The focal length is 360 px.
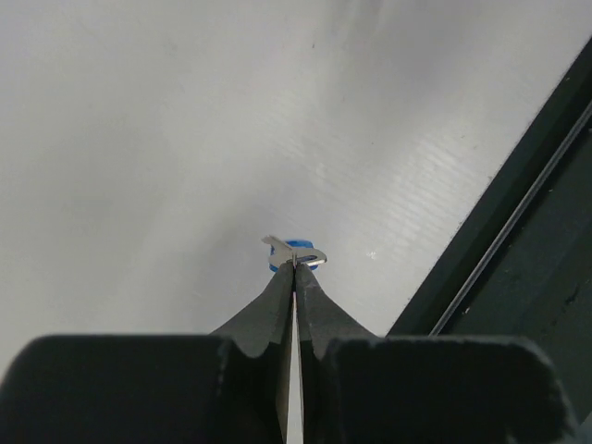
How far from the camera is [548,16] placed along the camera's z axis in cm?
23.3

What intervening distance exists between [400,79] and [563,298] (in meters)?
0.196

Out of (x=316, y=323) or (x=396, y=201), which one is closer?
(x=316, y=323)

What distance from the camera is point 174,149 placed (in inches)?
9.25

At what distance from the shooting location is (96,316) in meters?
0.250

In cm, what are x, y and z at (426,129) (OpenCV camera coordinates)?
(8.6, -6.5, 24.1)

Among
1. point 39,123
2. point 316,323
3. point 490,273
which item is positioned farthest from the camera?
point 490,273

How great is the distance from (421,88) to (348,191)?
0.082 metres

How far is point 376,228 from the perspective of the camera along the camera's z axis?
0.249m

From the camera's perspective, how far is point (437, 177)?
246 mm

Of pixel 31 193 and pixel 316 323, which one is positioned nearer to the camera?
pixel 316 323

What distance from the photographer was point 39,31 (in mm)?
220

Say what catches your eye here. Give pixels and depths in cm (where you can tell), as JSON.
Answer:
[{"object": "small blue-headed key", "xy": [299, 250]}, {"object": "table", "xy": [407, 185], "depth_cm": 24.6}]

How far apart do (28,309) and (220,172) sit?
164 mm

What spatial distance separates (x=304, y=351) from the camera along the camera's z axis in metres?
0.040

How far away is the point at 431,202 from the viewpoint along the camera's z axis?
0.248m

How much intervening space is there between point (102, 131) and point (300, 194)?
0.438ft

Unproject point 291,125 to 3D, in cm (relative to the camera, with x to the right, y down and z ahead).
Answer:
(-0.4, -6.7, 23.6)
